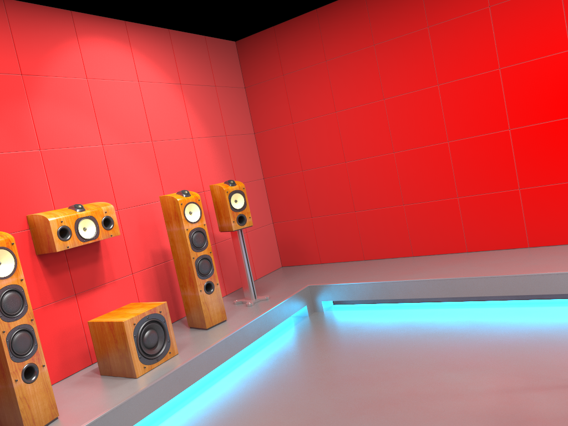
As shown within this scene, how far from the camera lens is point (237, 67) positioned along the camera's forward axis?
5250 millimetres

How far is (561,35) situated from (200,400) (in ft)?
12.1

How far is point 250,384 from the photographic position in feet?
10.3

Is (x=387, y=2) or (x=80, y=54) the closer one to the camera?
(x=80, y=54)

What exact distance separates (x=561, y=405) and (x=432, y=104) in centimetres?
278

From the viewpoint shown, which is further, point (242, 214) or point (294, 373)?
point (242, 214)

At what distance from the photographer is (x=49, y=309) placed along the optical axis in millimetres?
3186

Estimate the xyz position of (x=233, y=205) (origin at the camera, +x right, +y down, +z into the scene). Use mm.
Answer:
(-414, -62, 4060)

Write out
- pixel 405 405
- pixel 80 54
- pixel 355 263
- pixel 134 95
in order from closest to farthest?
pixel 405 405 < pixel 80 54 < pixel 134 95 < pixel 355 263

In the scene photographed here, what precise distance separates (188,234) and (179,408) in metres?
1.20

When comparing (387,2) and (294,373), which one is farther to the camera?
(387,2)

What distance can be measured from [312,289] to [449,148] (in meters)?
1.73

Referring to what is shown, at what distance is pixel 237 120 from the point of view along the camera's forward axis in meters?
5.12

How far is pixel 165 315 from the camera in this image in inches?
126

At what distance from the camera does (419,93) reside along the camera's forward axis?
14.3 ft

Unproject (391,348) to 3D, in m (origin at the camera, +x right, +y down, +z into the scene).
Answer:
(0.71, 0.90, 3.25)

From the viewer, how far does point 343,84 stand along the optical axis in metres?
4.72

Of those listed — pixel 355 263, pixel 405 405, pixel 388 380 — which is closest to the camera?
pixel 405 405

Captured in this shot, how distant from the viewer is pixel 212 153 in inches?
186

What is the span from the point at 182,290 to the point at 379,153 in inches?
87.7

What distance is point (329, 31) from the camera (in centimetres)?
470

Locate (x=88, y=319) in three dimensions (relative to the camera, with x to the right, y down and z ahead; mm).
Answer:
(-1355, 736, 3409)

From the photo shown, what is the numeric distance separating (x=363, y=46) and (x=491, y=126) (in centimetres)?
137
